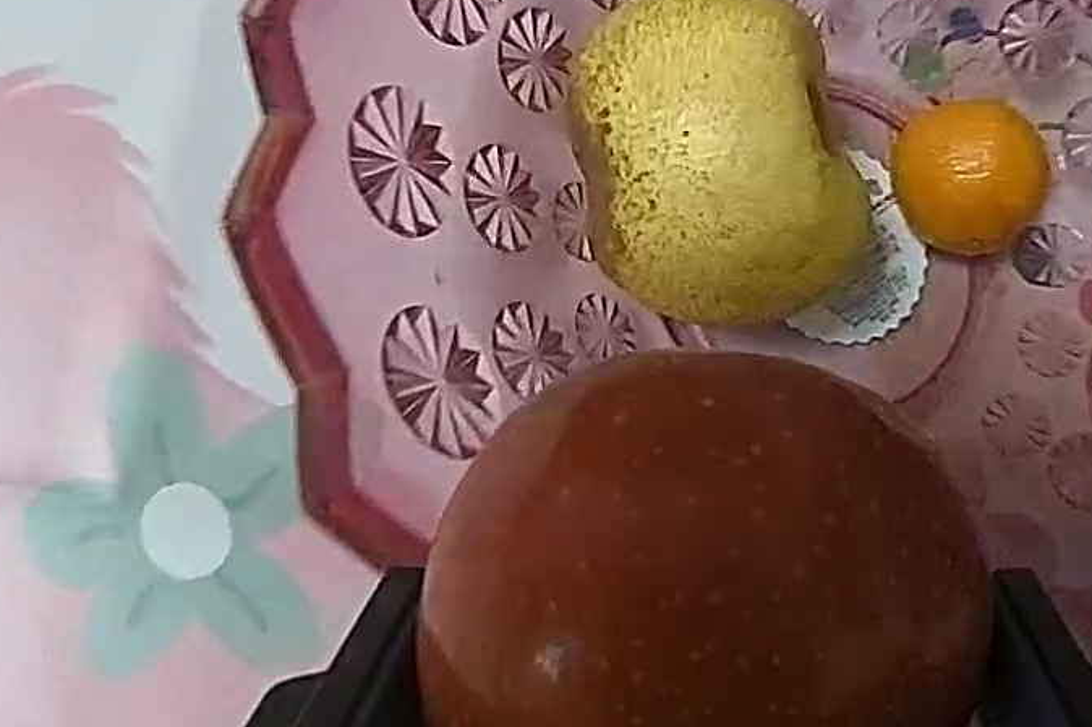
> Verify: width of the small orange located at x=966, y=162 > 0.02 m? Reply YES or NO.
YES
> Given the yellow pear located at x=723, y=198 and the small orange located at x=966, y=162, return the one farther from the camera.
The small orange is the more distant one.
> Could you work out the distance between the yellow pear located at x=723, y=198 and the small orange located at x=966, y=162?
About 77 mm, straight-line.
